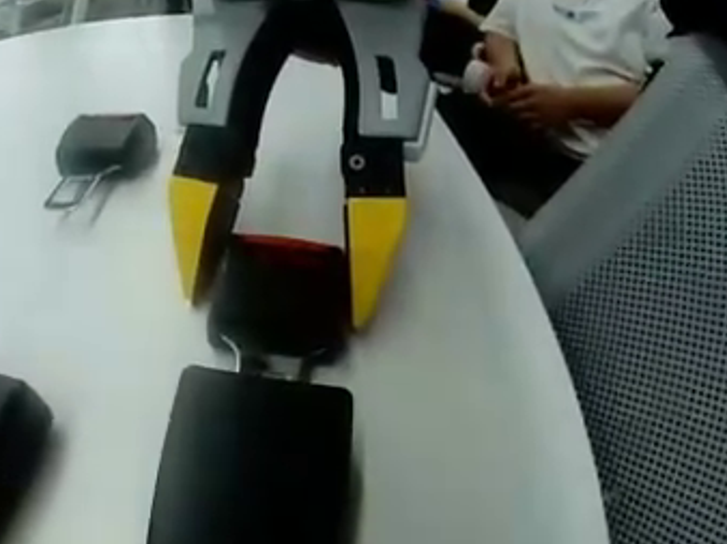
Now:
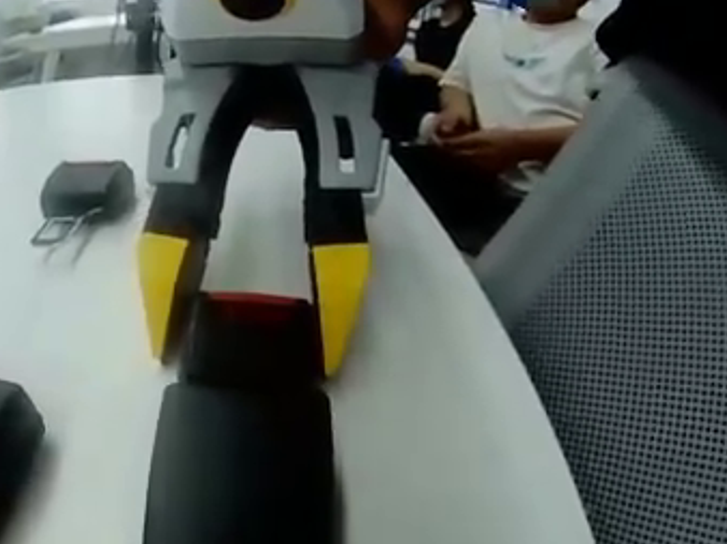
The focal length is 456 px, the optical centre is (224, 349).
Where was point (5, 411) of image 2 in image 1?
[9, 408]
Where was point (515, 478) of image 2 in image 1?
[544, 484]
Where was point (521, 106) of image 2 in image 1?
[572, 61]
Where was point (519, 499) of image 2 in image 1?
[545, 509]
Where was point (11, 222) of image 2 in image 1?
[30, 179]
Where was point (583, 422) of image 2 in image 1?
[621, 420]
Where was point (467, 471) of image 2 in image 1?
[495, 475]
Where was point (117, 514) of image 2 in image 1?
[126, 509]
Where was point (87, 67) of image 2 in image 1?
[117, 7]
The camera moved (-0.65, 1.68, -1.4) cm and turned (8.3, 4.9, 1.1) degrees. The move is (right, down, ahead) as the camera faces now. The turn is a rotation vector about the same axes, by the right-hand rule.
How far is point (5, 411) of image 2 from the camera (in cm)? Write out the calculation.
Same point in image 1: (9, 408)
Lens distortion: too large to triangulate
Estimated depth ≈ 13.5 cm
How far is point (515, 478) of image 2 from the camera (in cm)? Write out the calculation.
Same point in image 1: (544, 484)
Lens distortion: too large to triangulate
Estimated depth ≈ 14.9 cm
